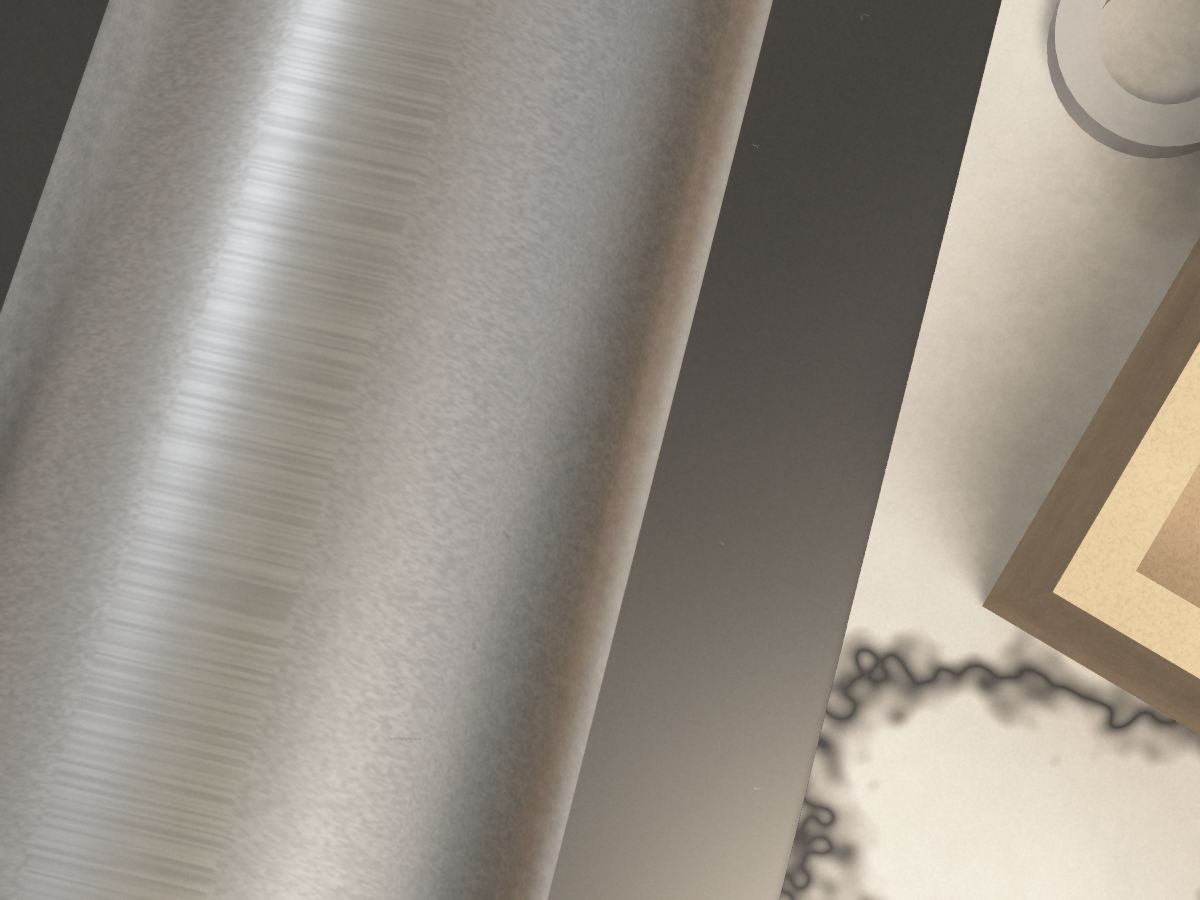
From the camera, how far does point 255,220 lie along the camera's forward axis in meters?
0.363

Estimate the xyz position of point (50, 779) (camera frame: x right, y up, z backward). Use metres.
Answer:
(-0.053, -0.032, -0.336)

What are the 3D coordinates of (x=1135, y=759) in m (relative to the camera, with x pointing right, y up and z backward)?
(0.124, -0.072, -0.803)

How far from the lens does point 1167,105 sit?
2.602ft

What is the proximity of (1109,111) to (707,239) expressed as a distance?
0.407 m

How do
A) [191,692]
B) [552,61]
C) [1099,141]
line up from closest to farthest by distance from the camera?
[191,692] < [552,61] < [1099,141]

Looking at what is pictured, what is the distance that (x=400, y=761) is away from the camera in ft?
1.133

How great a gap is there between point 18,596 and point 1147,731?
0.493 meters

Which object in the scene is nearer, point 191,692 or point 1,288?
point 191,692

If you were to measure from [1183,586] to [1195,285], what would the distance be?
0.097 meters

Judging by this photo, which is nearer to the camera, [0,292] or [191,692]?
[191,692]

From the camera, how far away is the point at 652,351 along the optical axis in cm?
38.6

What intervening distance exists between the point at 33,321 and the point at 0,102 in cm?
46.3

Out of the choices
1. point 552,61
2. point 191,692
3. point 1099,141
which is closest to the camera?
point 191,692

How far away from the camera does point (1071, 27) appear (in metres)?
0.795

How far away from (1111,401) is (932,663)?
0.250 feet

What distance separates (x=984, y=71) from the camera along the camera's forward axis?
814 mm

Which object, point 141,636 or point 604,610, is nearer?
point 141,636

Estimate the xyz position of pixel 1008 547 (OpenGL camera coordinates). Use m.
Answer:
(0.095, -0.023, -0.807)

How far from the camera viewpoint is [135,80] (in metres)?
0.381

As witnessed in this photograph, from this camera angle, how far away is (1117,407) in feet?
2.459

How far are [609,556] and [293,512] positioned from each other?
44 millimetres

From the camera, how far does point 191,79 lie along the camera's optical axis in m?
0.376
